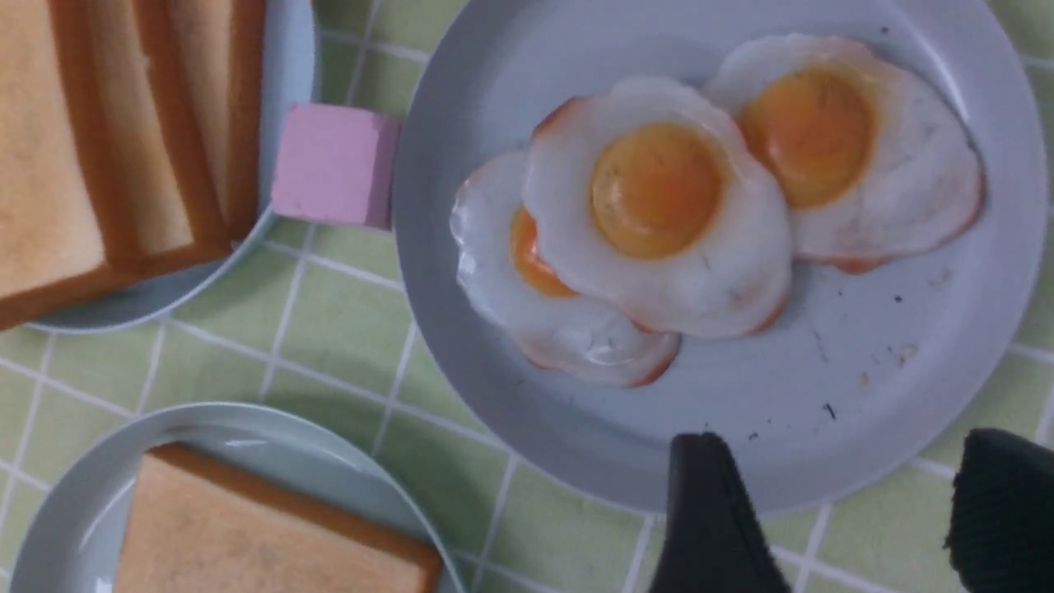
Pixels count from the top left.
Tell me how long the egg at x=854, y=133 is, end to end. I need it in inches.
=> 3.0 in
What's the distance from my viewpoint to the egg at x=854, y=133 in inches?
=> 8.7 in
